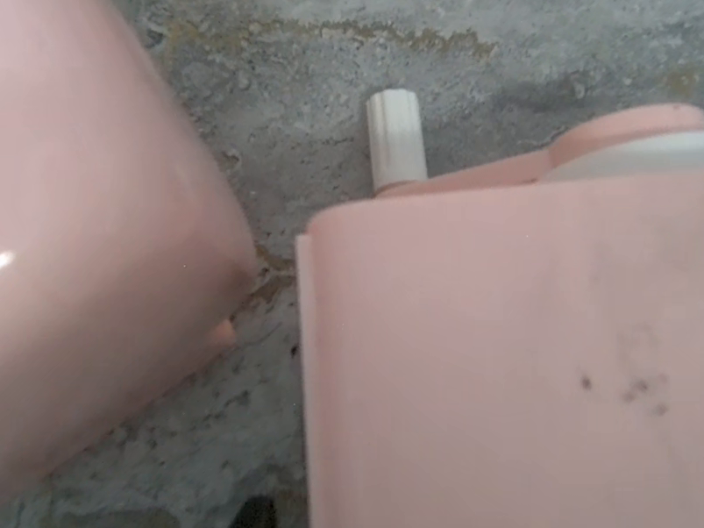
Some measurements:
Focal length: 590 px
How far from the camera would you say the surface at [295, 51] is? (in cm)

13.1

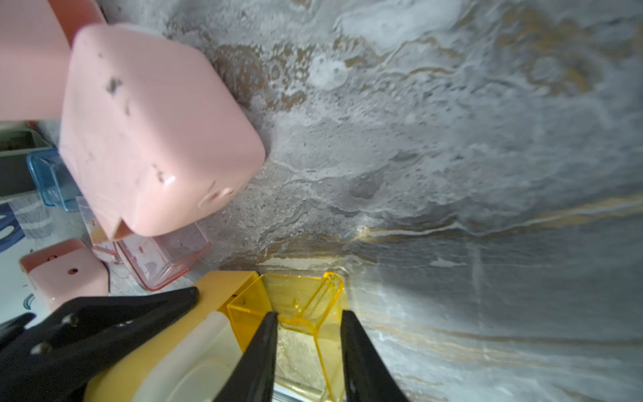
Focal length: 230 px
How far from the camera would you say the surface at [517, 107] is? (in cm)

7.1

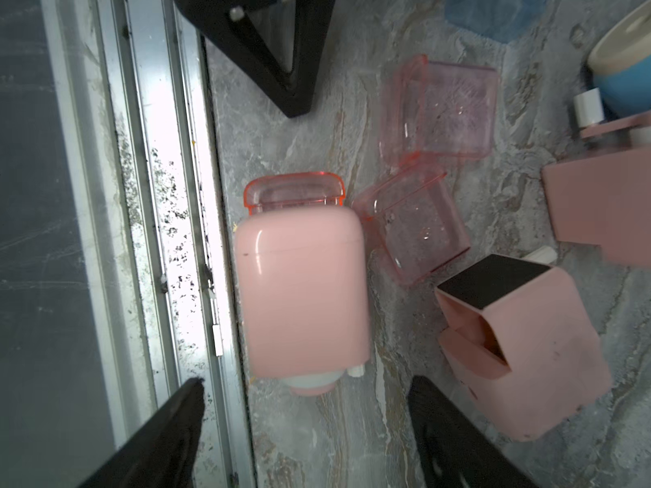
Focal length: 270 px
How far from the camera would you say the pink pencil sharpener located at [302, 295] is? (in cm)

11.9

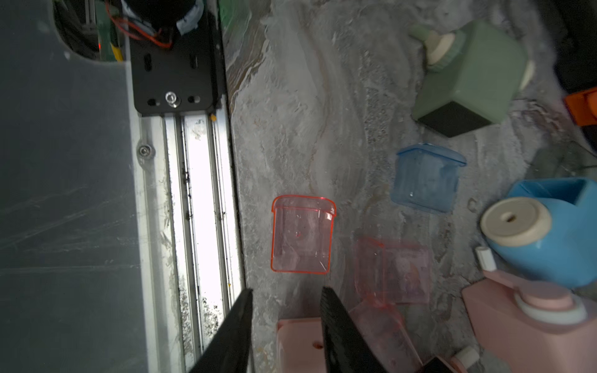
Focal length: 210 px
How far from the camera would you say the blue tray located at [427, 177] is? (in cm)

19.9

